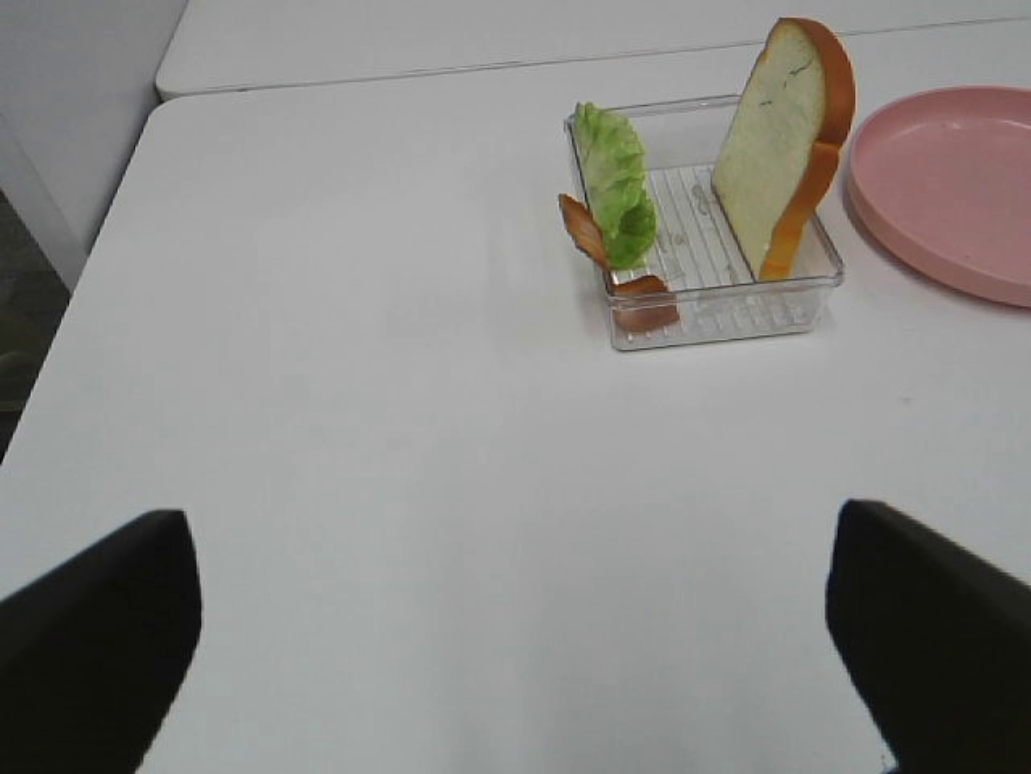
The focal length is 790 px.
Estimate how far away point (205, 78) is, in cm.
71.6
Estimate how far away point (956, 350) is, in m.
0.461
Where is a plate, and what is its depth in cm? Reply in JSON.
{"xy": [939, 162], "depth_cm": 56.5}
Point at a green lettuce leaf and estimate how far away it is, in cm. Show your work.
Position in the image: (609, 149)
Endpoints: (601, 109), (635, 267)
Span in pixels = √((635 - 601)² + (267 - 109)²) = 162 px
True span ≈ 10.3 cm
Distance from the camera = focal length × true span / span in pixels = 790 × 10.3 / 162 = 50.2 cm
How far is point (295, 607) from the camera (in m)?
0.383
